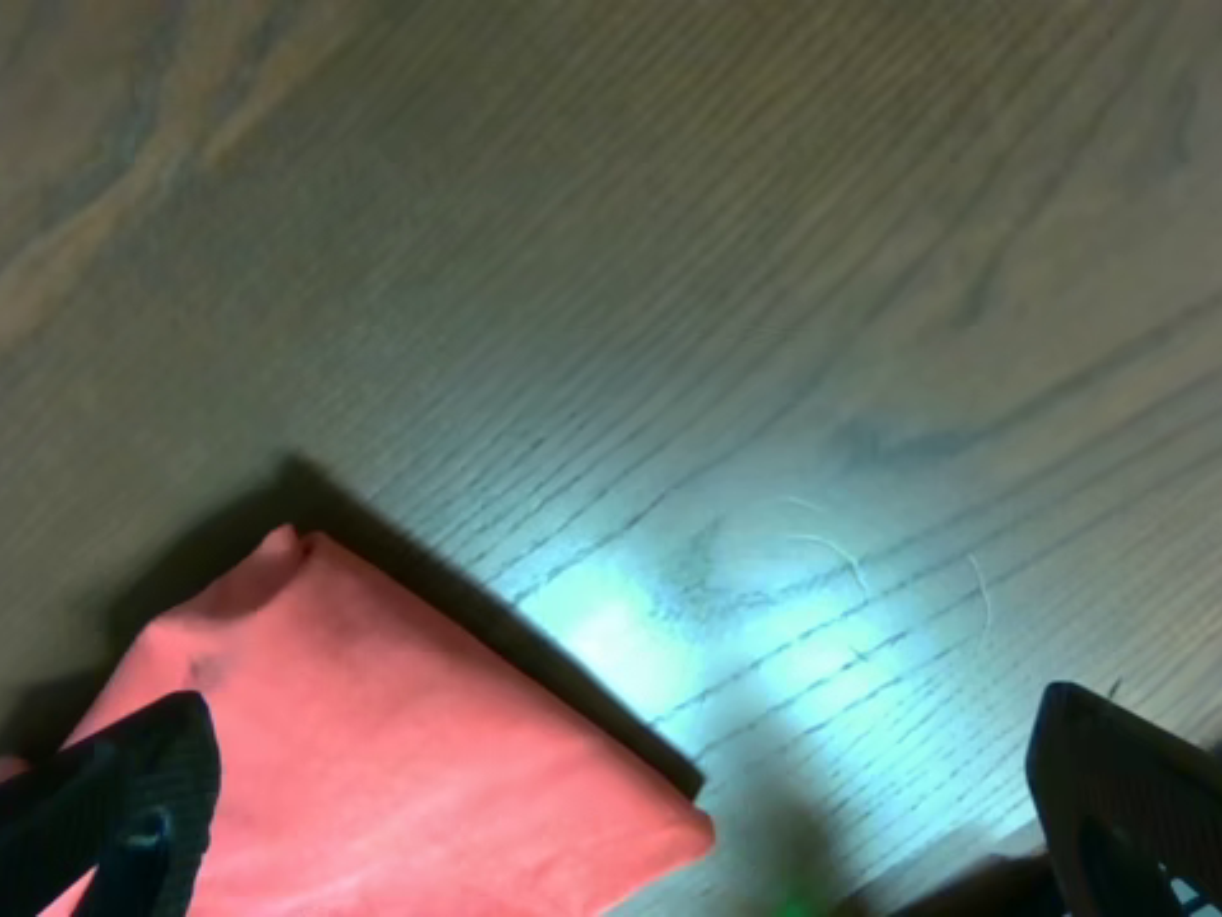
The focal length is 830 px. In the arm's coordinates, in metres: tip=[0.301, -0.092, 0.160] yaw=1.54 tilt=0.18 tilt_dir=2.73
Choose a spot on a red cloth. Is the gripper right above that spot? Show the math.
Red cloth: pixel (434, 798)
Going straight down, the gripper lands at: (582, 424)
Offset right in the picture ≈ -0.051 m
Offset up in the picture ≈ -0.123 m
Picture right, in the arm's axes = (cos(yaw), sin(yaw)) = (cos(1.54), sin(1.54)) = (0.031, 1.000)
Picture up, in the arm's axes = (-sin(yaw), cos(yaw)) = (-1.000, 0.031)
Move = offset right × picture right + offset up × picture up = -0.051 × (0.031, 1.000) + (-0.123) × (-1.000, 0.031) = (0.121, -0.055) m
Goal = tip + move = (0.301, -0.092) + (0.121, -0.055) = (0.422, -0.147) m
Length of the move = √(0.121² + (-0.055)²) = 0.133 m
Lined up (within 0.02 m)? 0.133 ≥ 0.02, so no
